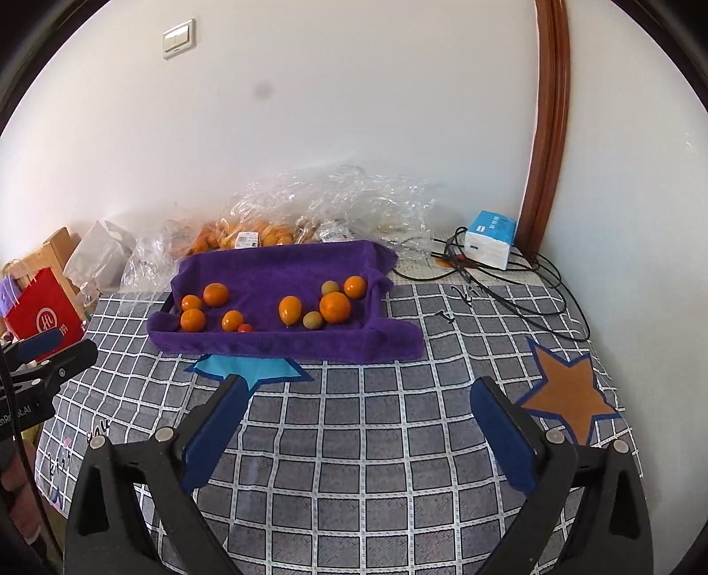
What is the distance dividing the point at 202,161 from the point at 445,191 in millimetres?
556

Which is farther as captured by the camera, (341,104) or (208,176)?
(208,176)

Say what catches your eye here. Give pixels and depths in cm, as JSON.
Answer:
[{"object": "oval orange fruit", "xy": [289, 308], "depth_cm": 35.1}, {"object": "purple towel-lined tray", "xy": [283, 261], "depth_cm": 46.2}, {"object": "blue-white box", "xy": [490, 239], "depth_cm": 44.2}, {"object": "small red fruit", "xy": [244, 327], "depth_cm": 32.9}]

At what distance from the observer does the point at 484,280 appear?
1.459ft

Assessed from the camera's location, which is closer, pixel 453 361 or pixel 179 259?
pixel 453 361

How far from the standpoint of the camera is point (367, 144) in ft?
1.60

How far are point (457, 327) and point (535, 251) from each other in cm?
40.9

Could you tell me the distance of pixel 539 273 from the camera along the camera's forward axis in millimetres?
467

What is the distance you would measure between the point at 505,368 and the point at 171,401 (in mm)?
420

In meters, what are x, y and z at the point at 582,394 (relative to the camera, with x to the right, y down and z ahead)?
(0.293, 0.123, 0.253)

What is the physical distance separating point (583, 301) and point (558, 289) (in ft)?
0.20

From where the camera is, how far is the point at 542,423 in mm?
235

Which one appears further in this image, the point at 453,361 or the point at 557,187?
the point at 557,187

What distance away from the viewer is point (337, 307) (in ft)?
1.13

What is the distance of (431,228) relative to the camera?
0.51m

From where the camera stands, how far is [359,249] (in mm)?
454

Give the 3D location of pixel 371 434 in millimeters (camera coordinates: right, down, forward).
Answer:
(12, 133, 251)

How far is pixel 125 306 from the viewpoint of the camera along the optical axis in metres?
0.38
